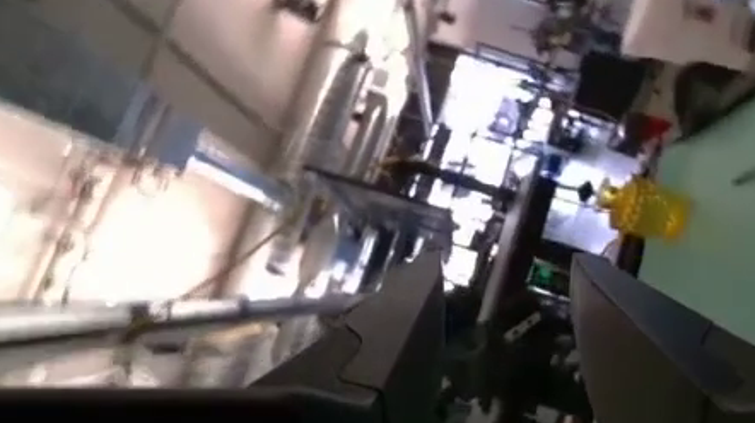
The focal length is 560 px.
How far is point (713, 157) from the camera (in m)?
0.626
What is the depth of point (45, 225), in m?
2.488
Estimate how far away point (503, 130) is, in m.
5.202
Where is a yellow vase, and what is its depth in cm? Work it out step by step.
Location: (646, 205)
Edge pixels: (633, 236), (651, 181)
Size in pixels = sqrt((651 - 633)**2 + (236 - 181)**2) = 58 px
Physical size ~ 7.0 cm
Distance from the camera = focal length * physical size / size in pixels = 560 * 7.0 / 58 = 67.6 cm
